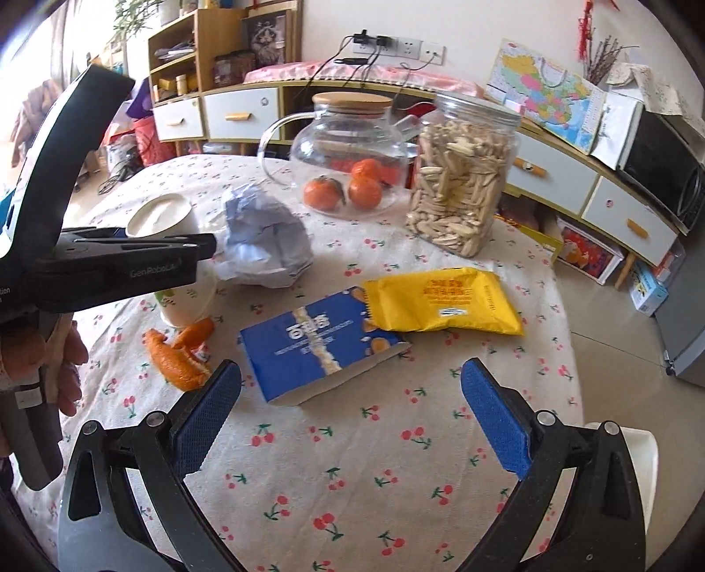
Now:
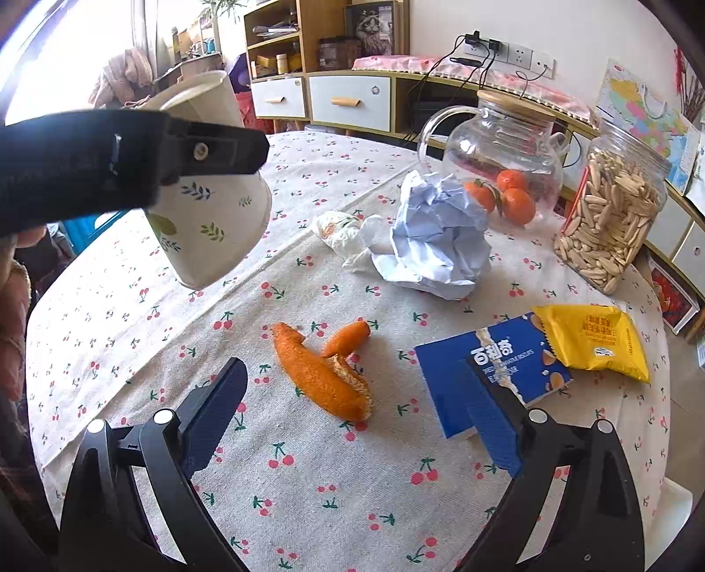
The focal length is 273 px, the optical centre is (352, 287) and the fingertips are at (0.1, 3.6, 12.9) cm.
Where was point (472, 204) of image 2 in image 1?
[266, 204]
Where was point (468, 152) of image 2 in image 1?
[308, 154]
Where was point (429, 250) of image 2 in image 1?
[253, 249]
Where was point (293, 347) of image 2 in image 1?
[156, 345]
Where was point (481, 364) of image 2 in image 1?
[295, 338]
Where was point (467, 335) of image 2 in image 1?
[285, 315]
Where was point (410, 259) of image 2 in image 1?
[238, 260]
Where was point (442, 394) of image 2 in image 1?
[259, 367]
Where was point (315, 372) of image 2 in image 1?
[168, 361]
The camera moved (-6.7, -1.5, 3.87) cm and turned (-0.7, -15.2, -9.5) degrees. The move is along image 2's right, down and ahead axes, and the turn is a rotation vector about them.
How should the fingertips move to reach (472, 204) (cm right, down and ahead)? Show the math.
Same point in image 1: (266, 204)
Lens distortion: too large to triangulate
Depth by eye ~ 13.7 cm
Right of the camera ~ 6.7 cm
Down from the camera ~ -4.6 cm
Offset = (right, down, depth) - fingertips = (6.7, -4.6, 13.7) - (0.1, 3.6, 12.9) = (6.6, -8.2, 0.8) cm
Between the fingers? no
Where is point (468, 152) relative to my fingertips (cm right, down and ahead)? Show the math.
Same point in image 1: (308, 154)
Lens distortion: too large to triangulate
Depth by eye ~ 22.3 cm
Right of the camera ~ 11.2 cm
Down from the camera ~ -13.0 cm
Offset = (right, down, depth) - fingertips = (11.2, -13.0, 22.3) - (0.1, 3.6, 12.9) = (11.1, -16.6, 9.4) cm
Between the fingers? no
